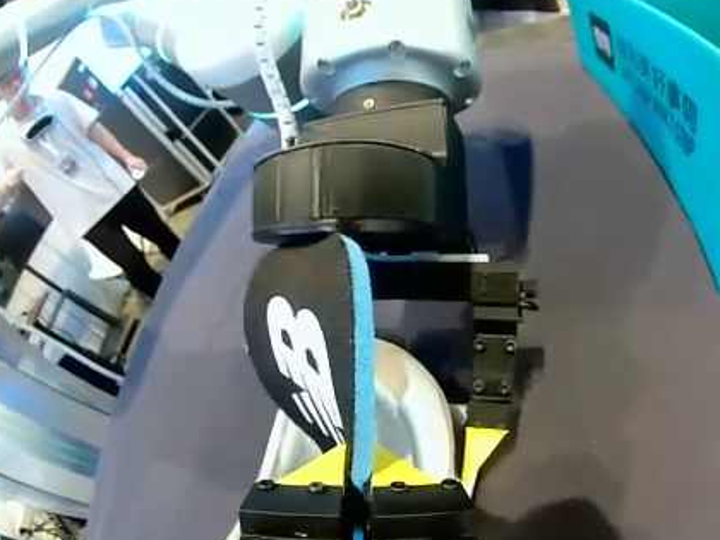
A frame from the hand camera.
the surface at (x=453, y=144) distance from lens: 14.2 cm
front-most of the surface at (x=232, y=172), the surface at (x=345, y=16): The surface at (x=345, y=16)
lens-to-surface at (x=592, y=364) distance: 17.5 cm
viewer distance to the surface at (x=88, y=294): 226.3 cm
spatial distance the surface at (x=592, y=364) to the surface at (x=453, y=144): 14.7 cm
